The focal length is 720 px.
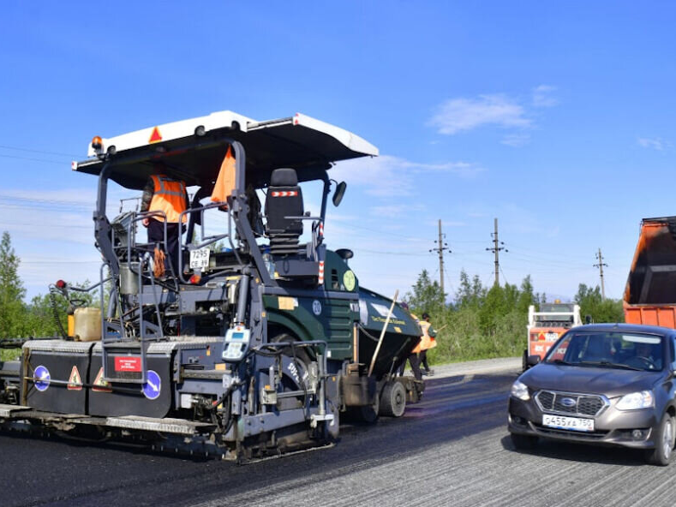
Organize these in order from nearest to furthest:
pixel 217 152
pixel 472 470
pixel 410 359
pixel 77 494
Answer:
1. pixel 77 494
2. pixel 472 470
3. pixel 217 152
4. pixel 410 359

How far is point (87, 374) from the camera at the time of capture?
7.75 metres

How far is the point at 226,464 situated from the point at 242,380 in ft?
2.93

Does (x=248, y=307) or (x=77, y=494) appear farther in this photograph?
(x=248, y=307)

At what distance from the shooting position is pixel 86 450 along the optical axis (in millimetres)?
7600

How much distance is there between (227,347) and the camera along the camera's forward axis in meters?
6.66

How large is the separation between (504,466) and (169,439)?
3.30 metres

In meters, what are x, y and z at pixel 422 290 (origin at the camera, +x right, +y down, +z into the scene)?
(4.18, 1.83, 35.27)

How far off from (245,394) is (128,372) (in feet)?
4.48

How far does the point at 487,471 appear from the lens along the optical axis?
6.88 meters

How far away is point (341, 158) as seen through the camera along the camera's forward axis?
30.5ft

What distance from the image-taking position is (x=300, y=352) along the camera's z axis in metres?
8.25

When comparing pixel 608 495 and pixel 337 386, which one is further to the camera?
pixel 337 386

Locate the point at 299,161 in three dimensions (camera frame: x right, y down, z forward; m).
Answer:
(-0.50, -1.20, 9.36)

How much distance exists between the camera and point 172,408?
23.4ft

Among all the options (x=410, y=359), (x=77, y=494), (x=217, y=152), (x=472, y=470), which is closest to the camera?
(x=77, y=494)

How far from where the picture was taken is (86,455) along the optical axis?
738 cm

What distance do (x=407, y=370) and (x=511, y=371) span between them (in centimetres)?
334

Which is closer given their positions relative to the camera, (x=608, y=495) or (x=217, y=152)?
(x=608, y=495)

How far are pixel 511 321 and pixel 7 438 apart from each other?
29.4 meters

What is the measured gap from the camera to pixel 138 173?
922cm

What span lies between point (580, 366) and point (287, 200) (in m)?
3.86

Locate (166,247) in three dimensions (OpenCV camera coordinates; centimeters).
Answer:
(-192, -6, 813)
